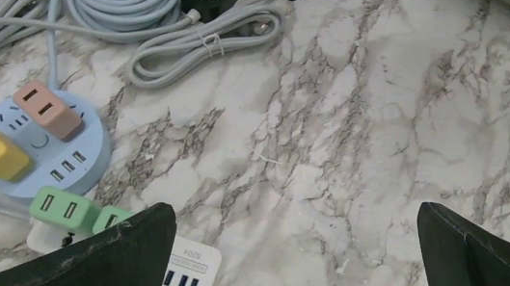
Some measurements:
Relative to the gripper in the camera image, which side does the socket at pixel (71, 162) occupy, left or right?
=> left
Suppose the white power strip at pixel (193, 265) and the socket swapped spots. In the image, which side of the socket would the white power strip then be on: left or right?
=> left
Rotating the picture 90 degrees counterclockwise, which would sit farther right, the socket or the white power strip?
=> the white power strip
